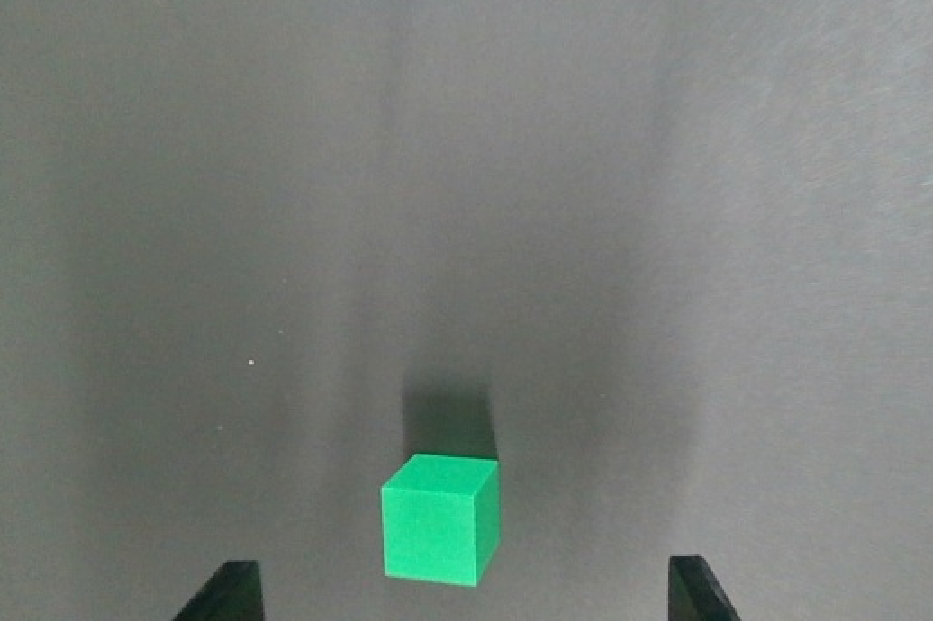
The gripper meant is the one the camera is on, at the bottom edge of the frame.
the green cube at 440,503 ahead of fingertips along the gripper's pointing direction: 3in
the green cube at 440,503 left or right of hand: Left
